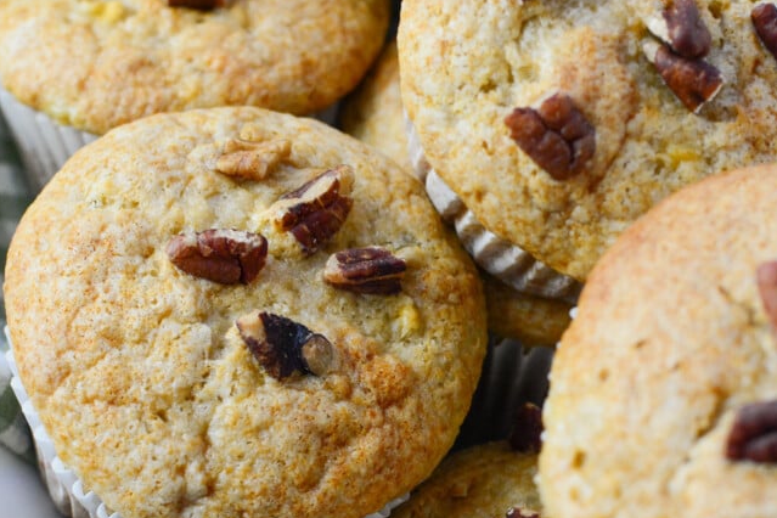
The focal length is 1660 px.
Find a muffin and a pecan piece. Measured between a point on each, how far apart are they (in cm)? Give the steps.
Muffin: at (238, 333), depth ~ 24.8 cm
Pecan piece: at (219, 254), depth ~ 25.0 cm
Difference across the image ~ 1.2 cm
Depth difference = 25.0 - 24.8 = 0.2 cm
Distance = sqrt(difference across the image**2 + depth difference**2) = sqrt(1.2**2 + 0.2**2) = 1.2 cm
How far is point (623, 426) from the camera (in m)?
0.208
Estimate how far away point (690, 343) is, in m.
0.209
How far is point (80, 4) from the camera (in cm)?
29.9
